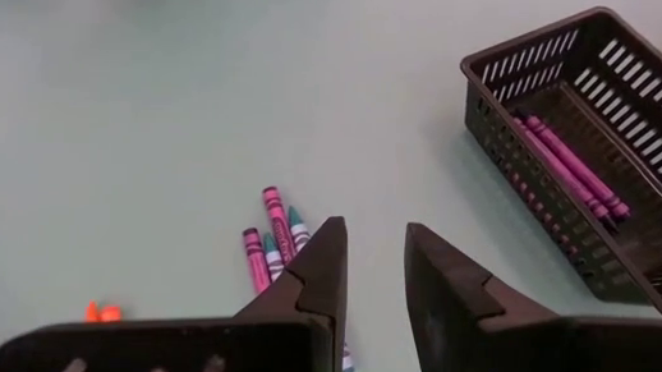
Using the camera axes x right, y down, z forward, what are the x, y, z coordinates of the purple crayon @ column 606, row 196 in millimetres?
(151, 16, 232)
